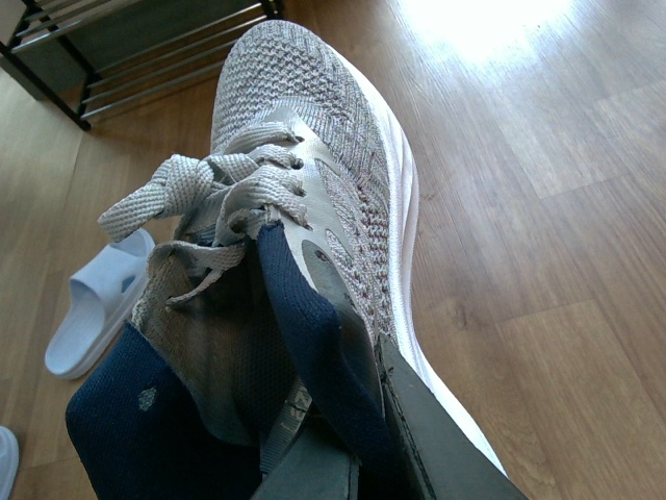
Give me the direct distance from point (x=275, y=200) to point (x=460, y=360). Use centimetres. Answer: Somewhere around 46.4 centimetres.
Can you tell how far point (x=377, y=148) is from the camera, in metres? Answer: 0.159 metres.
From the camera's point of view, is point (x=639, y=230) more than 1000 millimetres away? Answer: No
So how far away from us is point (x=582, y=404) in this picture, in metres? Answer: 0.450 metres from the camera.
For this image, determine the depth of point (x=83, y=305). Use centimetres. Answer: I'd estimate 68.9 centimetres.
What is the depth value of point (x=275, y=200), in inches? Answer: It's 3.6 inches away.
